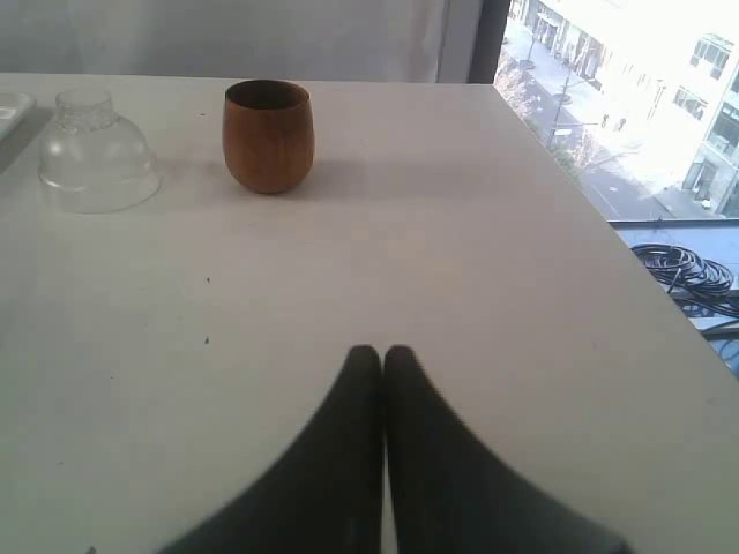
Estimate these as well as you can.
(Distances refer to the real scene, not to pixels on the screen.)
Between point column 280, row 186 and point column 611, row 30, the distance is 188.2 centimeters.
The depth of point column 280, row 186 is 48.5 centimeters.
The segment joining point column 418, row 332 and point column 589, row 111 has a length of 195.6 centimeters.
Comparing how far point column 589, row 111 and point column 418, row 332 are from the camera, the nearer is point column 418, row 332.
